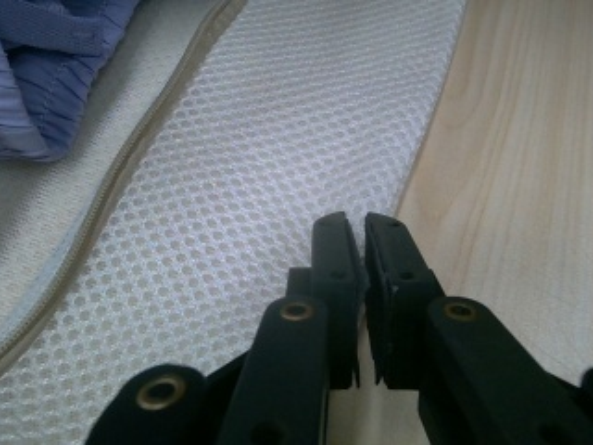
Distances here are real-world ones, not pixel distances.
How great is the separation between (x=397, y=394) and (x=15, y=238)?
0.381ft

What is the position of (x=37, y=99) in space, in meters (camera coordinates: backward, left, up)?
(-0.138, 0.086, 0.041)

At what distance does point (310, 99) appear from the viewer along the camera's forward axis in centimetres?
14.8

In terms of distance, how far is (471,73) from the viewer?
0.507ft

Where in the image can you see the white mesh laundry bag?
[277,158]

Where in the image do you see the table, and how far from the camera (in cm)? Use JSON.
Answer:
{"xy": [555, 167], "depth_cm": 13.6}

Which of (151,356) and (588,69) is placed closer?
(151,356)

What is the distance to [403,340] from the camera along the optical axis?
74 millimetres

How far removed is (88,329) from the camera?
112mm

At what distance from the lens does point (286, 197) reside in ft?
0.407

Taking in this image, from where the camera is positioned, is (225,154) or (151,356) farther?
(225,154)

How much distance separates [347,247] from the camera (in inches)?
3.43

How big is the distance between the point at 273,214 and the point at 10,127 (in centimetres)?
8.2

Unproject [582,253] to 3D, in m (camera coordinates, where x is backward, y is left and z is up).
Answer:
(-0.122, -0.091, -0.010)

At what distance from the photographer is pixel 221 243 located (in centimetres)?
11.4

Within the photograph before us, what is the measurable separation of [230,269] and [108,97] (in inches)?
3.37

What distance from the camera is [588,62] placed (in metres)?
0.158

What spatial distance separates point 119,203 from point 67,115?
3.8 centimetres
